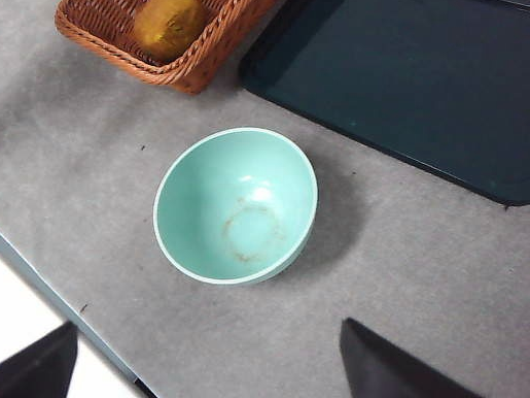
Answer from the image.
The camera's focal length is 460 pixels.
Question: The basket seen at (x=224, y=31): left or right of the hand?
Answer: right

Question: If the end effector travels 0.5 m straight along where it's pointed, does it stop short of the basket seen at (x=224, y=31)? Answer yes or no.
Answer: no

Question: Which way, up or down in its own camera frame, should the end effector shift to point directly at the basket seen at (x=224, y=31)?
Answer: up

